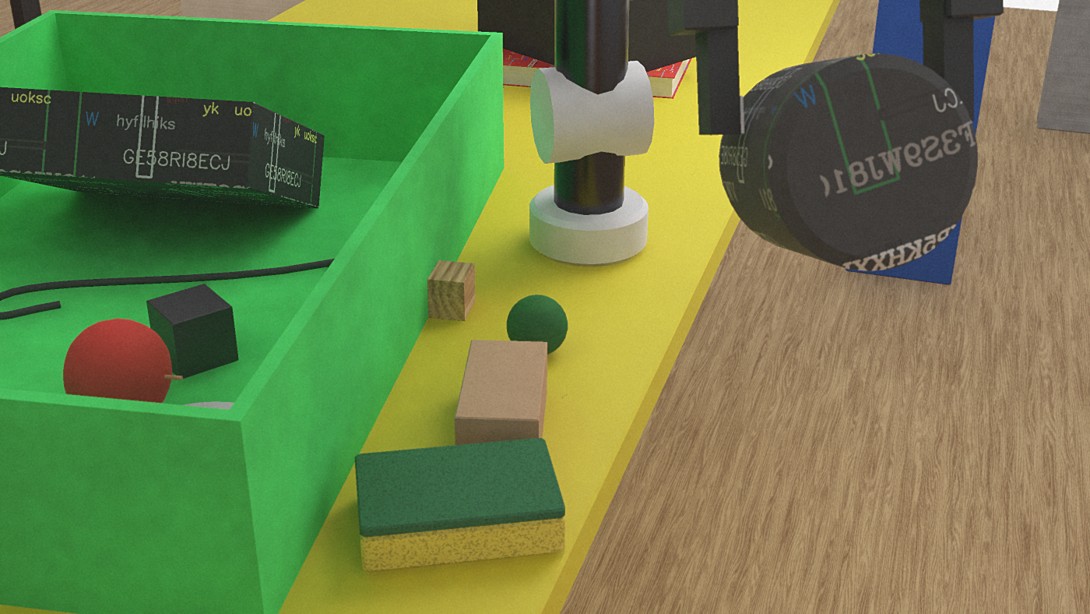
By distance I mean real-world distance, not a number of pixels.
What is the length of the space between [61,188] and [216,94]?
0.15 meters

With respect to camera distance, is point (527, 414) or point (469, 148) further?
point (469, 148)

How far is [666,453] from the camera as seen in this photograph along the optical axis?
2.31 metres

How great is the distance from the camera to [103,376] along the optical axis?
733mm

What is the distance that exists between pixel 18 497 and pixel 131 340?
154mm

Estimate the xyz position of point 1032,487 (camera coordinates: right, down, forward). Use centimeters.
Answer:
(82.4, 30.5, 222.4)

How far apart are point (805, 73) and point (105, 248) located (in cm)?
62.3

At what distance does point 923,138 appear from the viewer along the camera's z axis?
536 millimetres

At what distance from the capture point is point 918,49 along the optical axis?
268.5 centimetres

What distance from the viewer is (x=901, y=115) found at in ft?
1.75

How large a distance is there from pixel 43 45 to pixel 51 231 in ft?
0.65

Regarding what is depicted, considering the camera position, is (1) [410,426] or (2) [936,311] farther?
(2) [936,311]

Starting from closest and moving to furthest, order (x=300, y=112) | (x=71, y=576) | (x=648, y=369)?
(x=71, y=576) < (x=648, y=369) < (x=300, y=112)

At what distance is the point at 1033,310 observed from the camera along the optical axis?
109.85 inches

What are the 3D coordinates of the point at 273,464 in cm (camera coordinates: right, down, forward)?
(-12.6, 7.3, 61.2)

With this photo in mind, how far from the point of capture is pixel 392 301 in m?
0.80

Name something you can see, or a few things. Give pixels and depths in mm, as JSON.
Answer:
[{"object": "box", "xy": [502, 392], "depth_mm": 748}, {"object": "sponge", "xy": [458, 504], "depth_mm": 666}]

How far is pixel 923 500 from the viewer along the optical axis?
219.0 cm
